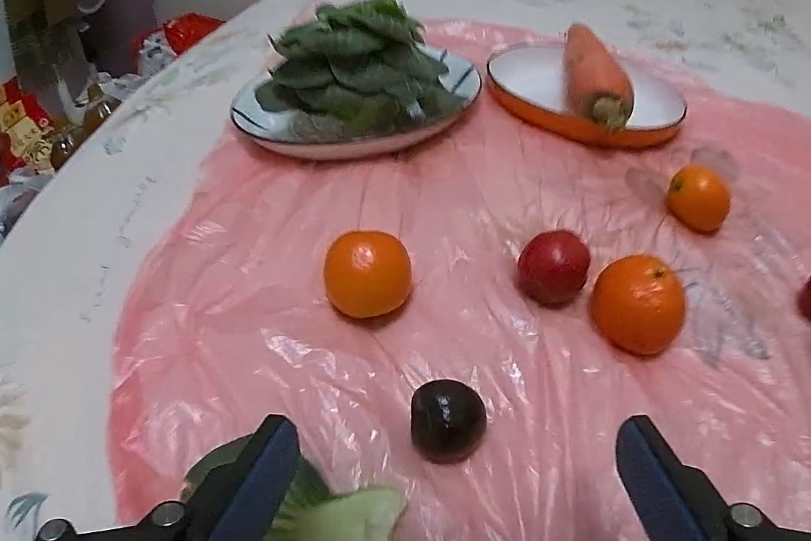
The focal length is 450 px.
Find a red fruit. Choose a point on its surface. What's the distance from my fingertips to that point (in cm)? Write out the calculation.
Where the fingertips would meet: pixel (452, 415), depth ≈ 13.1 cm
Red fruit: pixel (552, 266), depth ≈ 18.9 cm
Forward = object depth - fingertip depth = 18.9 - 13.1 = 5.8 cm
Right of the fingertips ≈ 4.3 cm
Down from the fingertips ≈ -4.8 cm
Total distance = √(forward² + right² + down²) = √(5.8² + 4.3² + (-4.8)²) = 8.7 cm
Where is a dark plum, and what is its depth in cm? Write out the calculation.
Position in the image: (449, 420)
Opposite edges: (448, 379), (448, 464)
Apparent size = 464 - 379 = 85 px
Physical size ≈ 3.0 cm
Distance from the camera = focal length · physical size / apparent size = 450 · 3.0 / 85 = 15.9 cm
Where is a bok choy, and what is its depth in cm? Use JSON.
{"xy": [342, 537], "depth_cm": 12.7}
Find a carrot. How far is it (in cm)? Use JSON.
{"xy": [595, 75], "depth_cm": 27.7}
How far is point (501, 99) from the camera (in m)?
0.32
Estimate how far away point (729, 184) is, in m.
0.28
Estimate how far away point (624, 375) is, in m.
0.18
